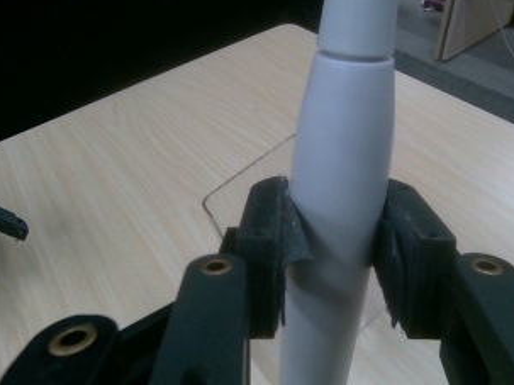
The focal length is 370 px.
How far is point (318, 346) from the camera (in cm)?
10.8
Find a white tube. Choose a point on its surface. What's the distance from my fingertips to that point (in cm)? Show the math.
Where the fingertips would meet: pixel (323, 202), depth ~ 11.2 cm
White tube: pixel (343, 138), depth ~ 8.1 cm
Forward = object depth - fingertip depth = 8.1 - 11.2 = -3.1 cm
Right of the fingertips ~ 0.2 cm
Down from the fingertips ~ -1.6 cm
Total distance = sqrt(forward**2 + right**2 + down**2) = sqrt((-3.1)**2 + 0.2**2 + (-1.6)**2) = 3.5 cm
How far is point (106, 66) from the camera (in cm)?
65.0
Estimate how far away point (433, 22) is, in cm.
181.7
